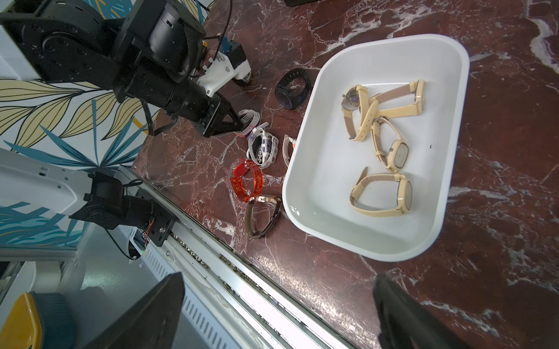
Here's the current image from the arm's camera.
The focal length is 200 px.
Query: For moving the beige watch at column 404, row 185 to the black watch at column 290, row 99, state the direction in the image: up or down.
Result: Up
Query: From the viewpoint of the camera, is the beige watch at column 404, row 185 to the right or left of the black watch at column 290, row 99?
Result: Right
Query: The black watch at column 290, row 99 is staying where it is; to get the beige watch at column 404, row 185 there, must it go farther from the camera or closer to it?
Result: Farther
